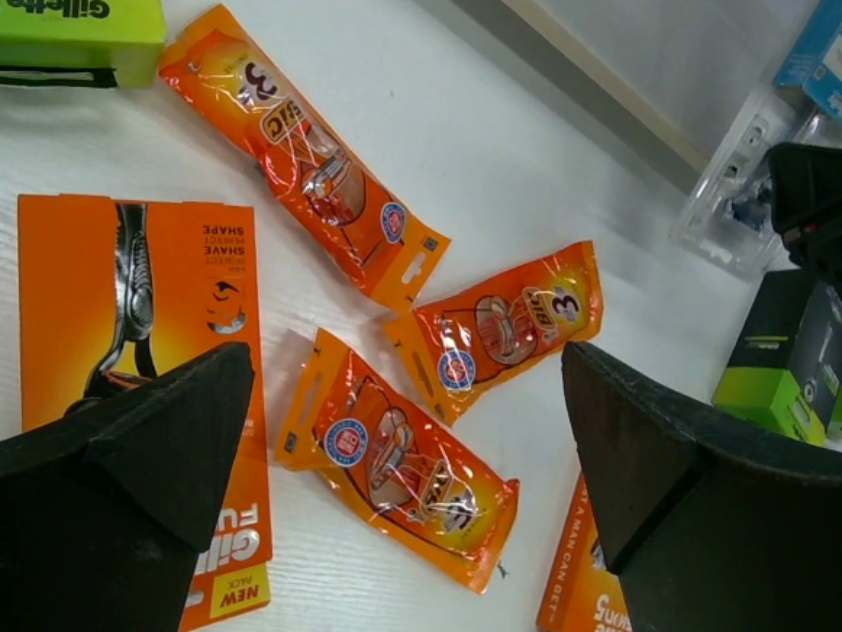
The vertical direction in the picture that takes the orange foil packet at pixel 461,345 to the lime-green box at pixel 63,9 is up.
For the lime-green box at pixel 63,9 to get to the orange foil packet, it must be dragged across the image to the right.
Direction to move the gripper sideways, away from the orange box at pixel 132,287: right.
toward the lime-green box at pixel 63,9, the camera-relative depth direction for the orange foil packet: closer
